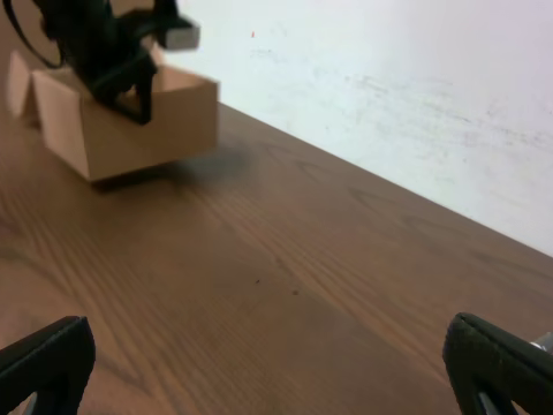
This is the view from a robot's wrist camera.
Prompt: Check if the point at (182, 38) is closer to camera than the point at (47, 309).
Response: No

Prompt: Check if the point at (73, 323) is closer to camera than the point at (479, 274).
Response: Yes

Prompt: Check if the point at (186, 254) is closer to camera than the point at (55, 133).
Response: Yes

Prompt: Range to the point at (444, 308) in mm? A rough figure will do.
Response: 396

